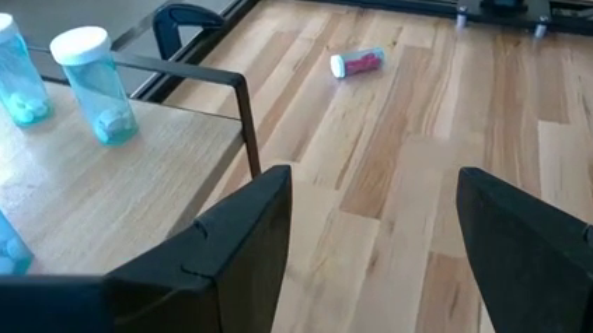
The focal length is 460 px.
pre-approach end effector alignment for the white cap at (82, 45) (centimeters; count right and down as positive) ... [-14, -1]
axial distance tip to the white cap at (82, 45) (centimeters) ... 12
